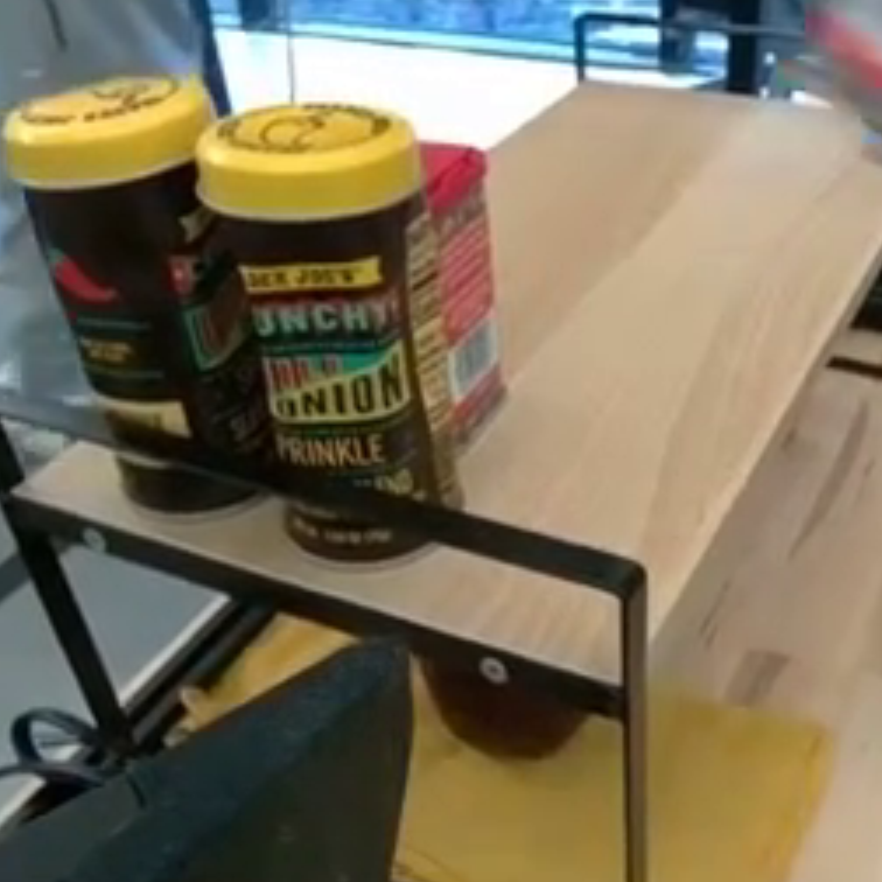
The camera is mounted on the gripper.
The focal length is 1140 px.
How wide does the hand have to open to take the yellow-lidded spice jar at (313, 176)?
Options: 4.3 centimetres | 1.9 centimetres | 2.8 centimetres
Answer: 4.3 centimetres
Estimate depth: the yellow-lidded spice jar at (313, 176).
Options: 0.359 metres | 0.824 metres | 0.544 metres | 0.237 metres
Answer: 0.237 metres
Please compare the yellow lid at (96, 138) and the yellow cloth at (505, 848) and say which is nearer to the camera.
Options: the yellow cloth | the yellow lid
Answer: the yellow lid
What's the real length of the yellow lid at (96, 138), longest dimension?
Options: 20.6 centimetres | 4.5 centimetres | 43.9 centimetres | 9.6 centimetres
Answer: 4.5 centimetres
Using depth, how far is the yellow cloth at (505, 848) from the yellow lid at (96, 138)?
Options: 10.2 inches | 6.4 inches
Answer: 10.2 inches
